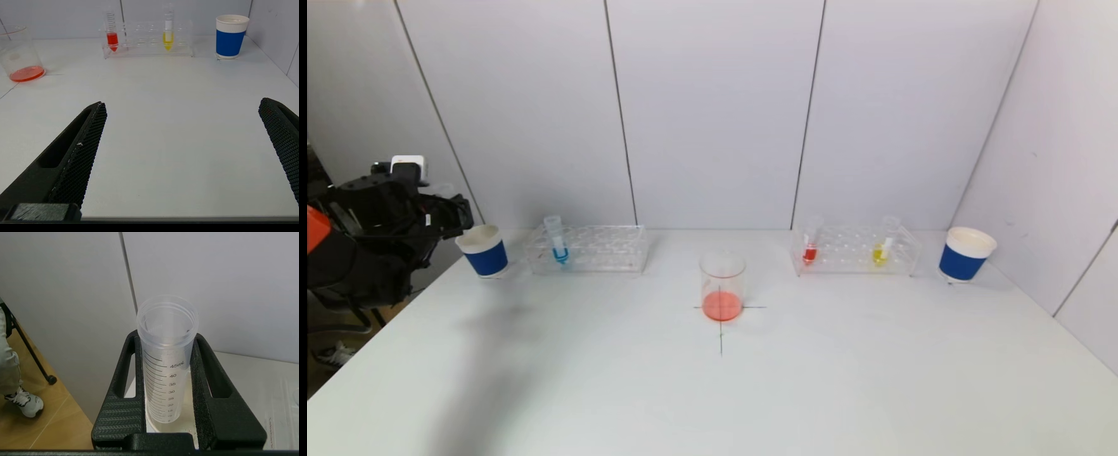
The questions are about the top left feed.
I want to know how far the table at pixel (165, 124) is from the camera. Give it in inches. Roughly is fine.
13 inches

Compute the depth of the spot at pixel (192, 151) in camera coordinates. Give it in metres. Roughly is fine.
0.28 metres

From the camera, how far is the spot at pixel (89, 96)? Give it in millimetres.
409 millimetres

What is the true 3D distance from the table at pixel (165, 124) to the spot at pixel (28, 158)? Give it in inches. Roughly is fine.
8 inches

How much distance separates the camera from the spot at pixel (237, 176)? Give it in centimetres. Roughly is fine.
24 centimetres

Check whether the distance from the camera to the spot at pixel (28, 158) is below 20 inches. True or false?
true

